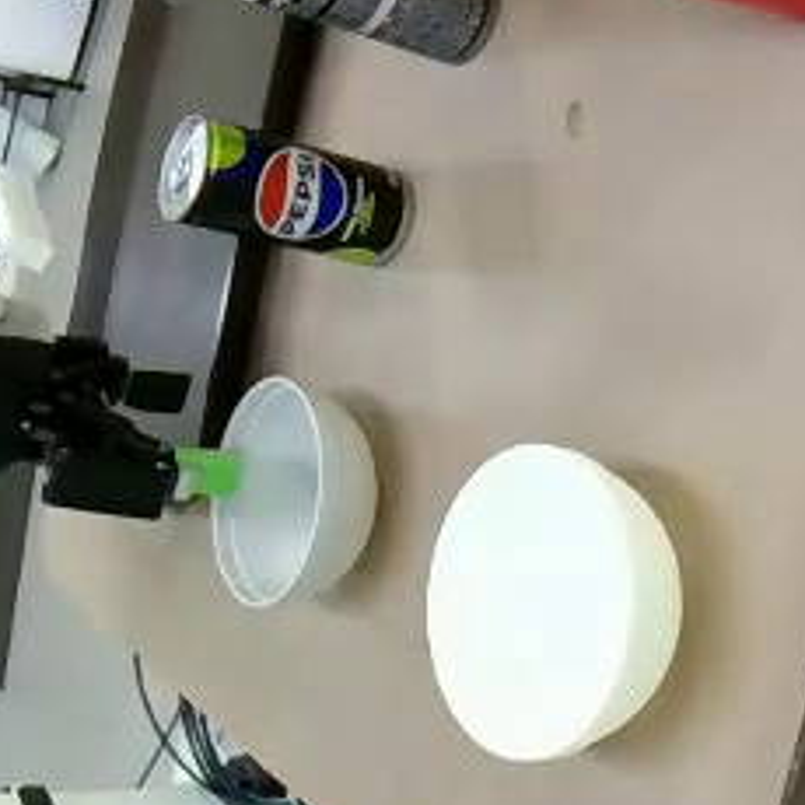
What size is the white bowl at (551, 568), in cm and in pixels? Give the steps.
Real size ≈ 10.7 cm
Edge pixels: (554, 449), (554, 757)
Size in pixels = 757 - 449 = 308 px
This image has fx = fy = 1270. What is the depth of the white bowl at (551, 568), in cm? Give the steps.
Distance = focal length * real size / size in pixels = 1270 * 10.7 / 308 = 44.1 cm
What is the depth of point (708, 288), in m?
0.449
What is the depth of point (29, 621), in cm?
383.0
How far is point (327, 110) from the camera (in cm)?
68.5
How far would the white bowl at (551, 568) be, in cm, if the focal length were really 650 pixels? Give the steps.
Distance = focal length * real size / size in pixels = 650 * 10.7 / 308 = 22.6 cm
